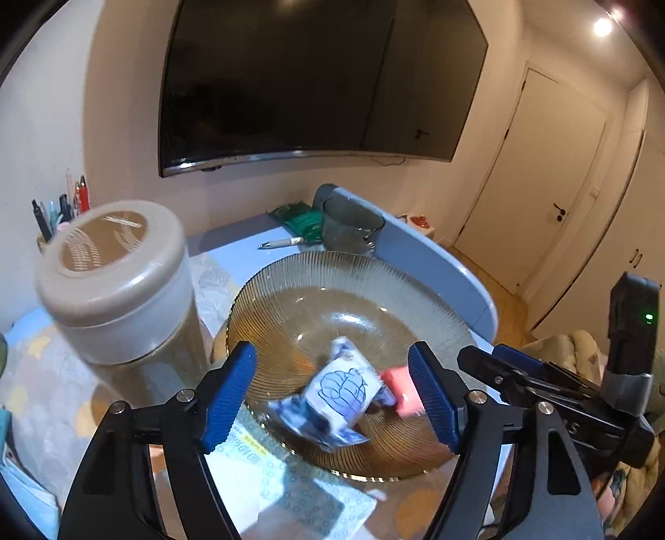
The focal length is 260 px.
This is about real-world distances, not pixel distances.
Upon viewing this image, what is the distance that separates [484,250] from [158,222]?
273.4 cm

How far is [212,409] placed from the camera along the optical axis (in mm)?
68

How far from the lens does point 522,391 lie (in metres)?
0.105

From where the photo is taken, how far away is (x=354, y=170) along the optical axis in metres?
0.616

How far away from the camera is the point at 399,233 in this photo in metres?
0.428

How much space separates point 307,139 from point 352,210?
181 millimetres

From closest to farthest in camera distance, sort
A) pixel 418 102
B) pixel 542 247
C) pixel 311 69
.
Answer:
pixel 311 69 → pixel 418 102 → pixel 542 247

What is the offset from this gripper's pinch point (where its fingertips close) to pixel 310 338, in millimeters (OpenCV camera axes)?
(-21, 36, 155)

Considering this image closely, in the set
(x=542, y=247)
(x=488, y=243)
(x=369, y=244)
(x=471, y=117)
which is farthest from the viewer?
(x=488, y=243)

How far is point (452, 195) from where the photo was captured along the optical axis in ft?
4.811

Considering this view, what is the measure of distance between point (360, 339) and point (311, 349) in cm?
6.6

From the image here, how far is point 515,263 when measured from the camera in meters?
2.010

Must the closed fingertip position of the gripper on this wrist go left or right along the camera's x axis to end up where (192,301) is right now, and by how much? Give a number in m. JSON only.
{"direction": "left", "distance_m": 0.054}

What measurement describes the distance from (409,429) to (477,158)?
1.855 meters

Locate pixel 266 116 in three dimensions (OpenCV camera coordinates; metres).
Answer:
(-0.073, -0.185, 0.246)

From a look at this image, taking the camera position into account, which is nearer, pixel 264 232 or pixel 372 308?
pixel 372 308

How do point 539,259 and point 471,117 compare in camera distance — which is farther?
point 539,259

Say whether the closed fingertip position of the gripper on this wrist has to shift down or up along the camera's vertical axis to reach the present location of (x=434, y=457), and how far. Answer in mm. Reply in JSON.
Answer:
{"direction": "down", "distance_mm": 120}

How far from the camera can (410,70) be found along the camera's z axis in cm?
35.4

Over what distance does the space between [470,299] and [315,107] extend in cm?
37.8

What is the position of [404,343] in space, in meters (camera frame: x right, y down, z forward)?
(0.097, 0.086, 0.310)

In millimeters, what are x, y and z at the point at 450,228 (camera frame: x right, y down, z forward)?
(1133, -449, 2157)

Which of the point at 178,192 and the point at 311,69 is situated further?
the point at 178,192

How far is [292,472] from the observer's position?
17.5cm

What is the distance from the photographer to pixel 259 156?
0.276 metres

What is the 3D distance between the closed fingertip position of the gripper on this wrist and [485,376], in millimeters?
107

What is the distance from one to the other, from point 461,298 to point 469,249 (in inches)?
93.37
